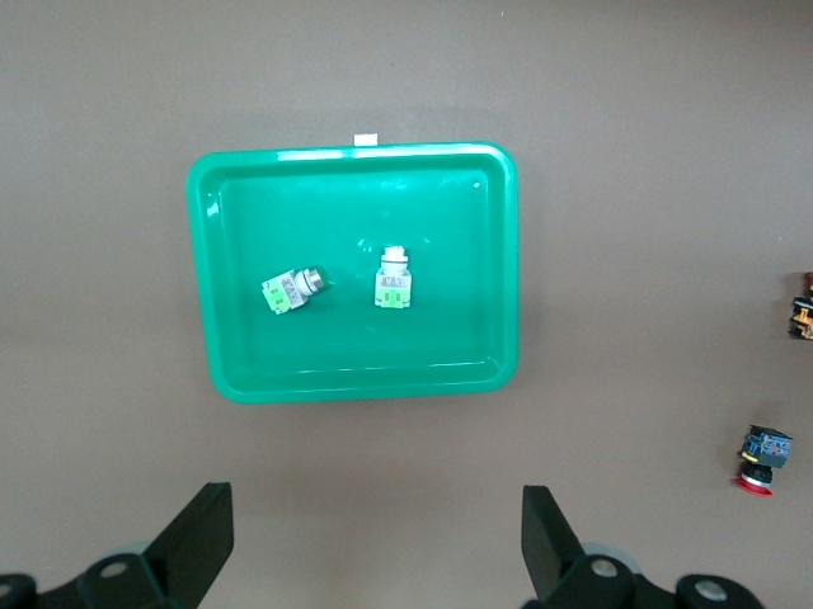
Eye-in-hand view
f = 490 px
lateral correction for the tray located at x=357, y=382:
left
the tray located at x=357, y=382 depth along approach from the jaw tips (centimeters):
38
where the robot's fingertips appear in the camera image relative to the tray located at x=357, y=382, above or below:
below
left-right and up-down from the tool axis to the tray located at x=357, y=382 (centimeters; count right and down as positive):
-5, 5
